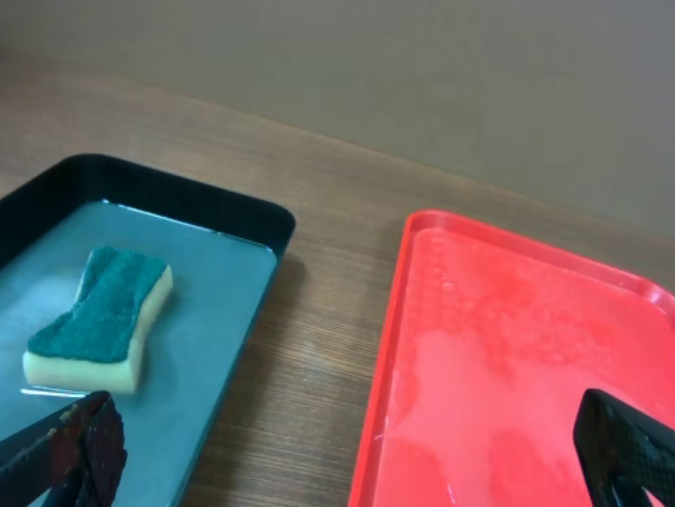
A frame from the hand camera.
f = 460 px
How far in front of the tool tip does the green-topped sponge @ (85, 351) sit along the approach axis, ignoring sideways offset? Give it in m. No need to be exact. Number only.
0.12
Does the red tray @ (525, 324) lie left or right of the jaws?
right
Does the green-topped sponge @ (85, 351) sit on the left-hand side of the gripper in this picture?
yes
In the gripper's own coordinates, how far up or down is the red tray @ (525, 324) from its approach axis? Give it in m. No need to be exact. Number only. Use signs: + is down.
0.15
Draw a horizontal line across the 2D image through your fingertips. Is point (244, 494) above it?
no
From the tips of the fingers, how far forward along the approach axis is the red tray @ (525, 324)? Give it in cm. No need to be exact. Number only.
26
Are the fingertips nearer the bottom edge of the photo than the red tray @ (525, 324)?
yes
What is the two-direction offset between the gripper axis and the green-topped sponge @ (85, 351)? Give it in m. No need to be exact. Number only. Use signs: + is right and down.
(-0.14, 0.08)
